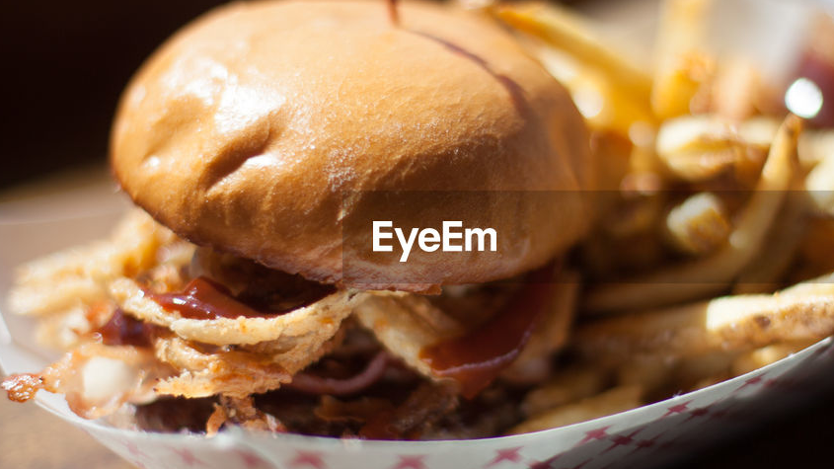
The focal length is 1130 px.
Q: Taking 13 cm as the threshold, is the pile of french fries beyond it from the camera?
[A] Yes [B] No
A: A
Q: Need depth of the french fry at [726, 324] from the camera.
[A] 39 cm [B] 25 cm
A: B
Q: Length of the straight line joining the hamburger at [324, 226] and the pile of french fries at [752, 203]?
[A] 23 cm [B] 49 cm [C] 10 cm
A: C
Q: Is the brioche bun more distant from the camera than 32 cm?
[A] Yes [B] No
A: B
Q: Say which is nearer to the lens: the surface at [36, 333] or the surface at [290, 454].
[A] the surface at [36, 333] [B] the surface at [290, 454]
A: B
Q: Camera-to-hamburger range?
[A] 11 cm [B] 22 cm
A: B
Q: Camera distance of the surface at [296, 332]?
[A] 7 cm [B] 13 cm [C] 4 cm [D] 23 cm
A: D
Q: please estimate depth for the surface at [322, 95]
[A] 44 cm [B] 85 cm [C] 23 cm [D] 12 cm
A: C
